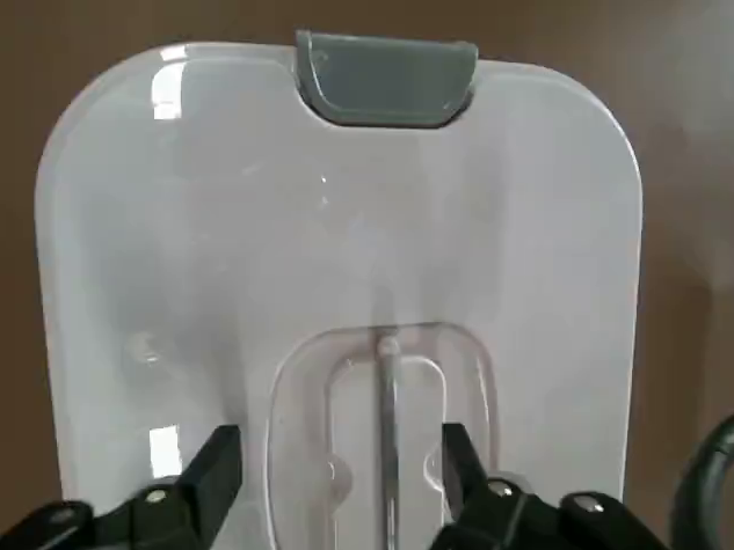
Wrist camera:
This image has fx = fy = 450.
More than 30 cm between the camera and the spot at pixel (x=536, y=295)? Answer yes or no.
No.
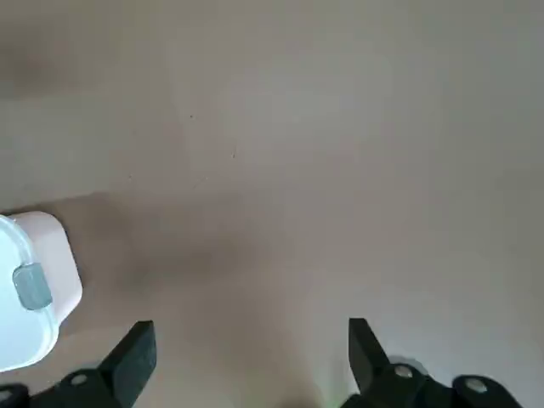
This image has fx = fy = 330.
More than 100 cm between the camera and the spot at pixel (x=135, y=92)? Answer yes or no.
No.
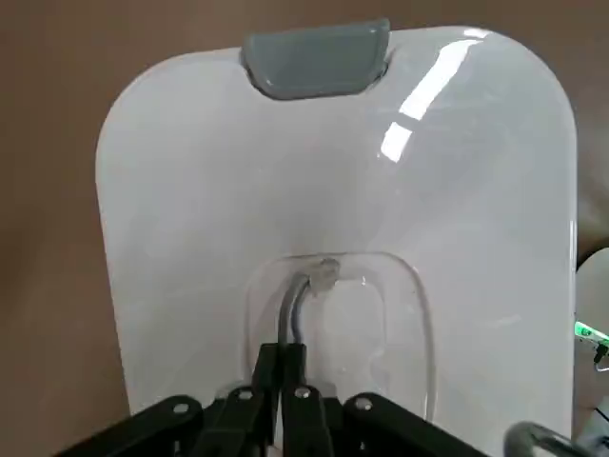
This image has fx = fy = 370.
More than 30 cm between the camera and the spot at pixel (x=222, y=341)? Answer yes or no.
No.
